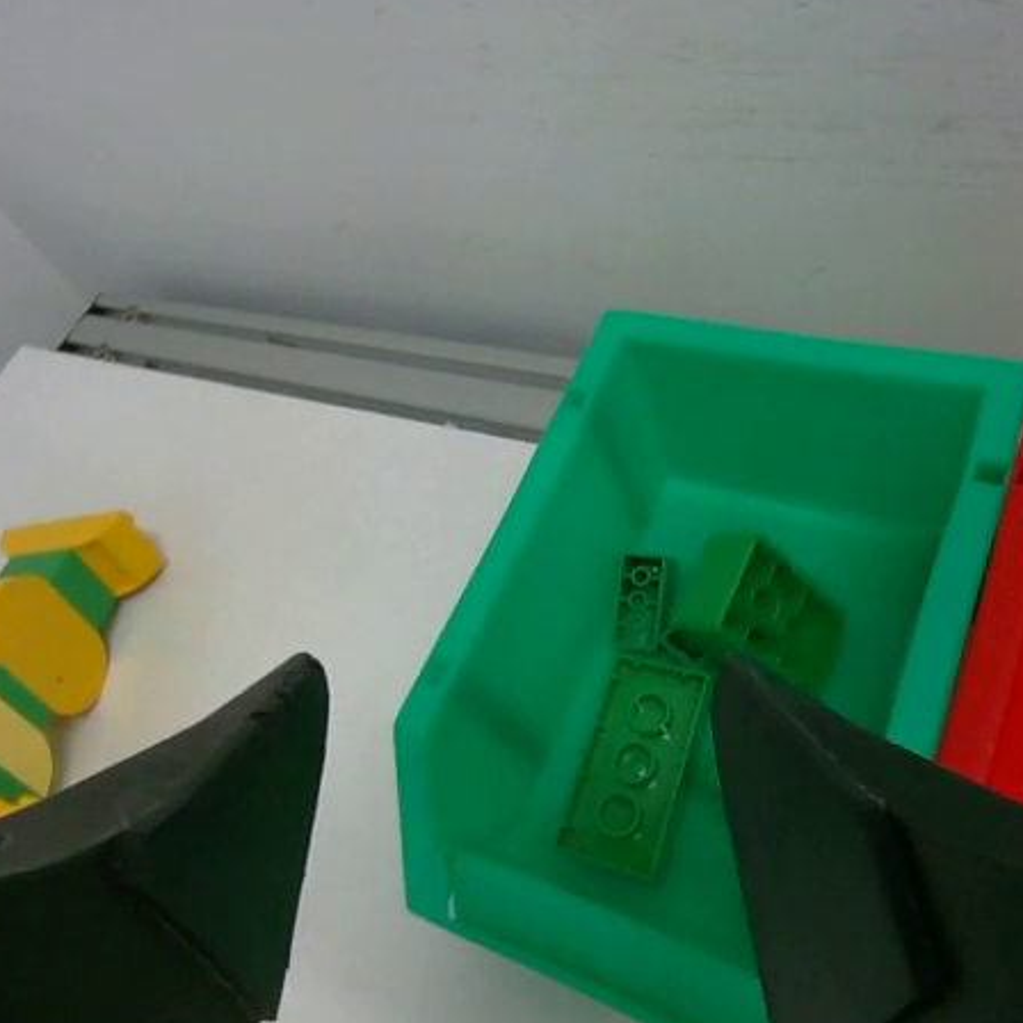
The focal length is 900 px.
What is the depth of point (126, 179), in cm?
47.9
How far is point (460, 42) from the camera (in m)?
0.312
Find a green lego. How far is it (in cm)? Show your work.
Location: (654, 702)
Edges: (604, 864), (668, 662)
Size in pixels = sqrt((668 - 604)**2 + (864 - 662)**2) = 212 px
True size ~ 6.4 cm
Distance = focal length * true size / size in pixels = 900 * 6.4 / 212 = 27.2 cm
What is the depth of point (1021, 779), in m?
0.242
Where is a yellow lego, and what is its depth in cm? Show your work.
Location: (117, 551)
Edges: (37, 524), (160, 567)
Size in pixels = sqrt((160 - 37)**2 + (567 - 524)**2) = 130 px
True size ~ 5.3 cm
Distance = focal length * true size / size in pixels = 900 * 5.3 / 130 = 36.7 cm
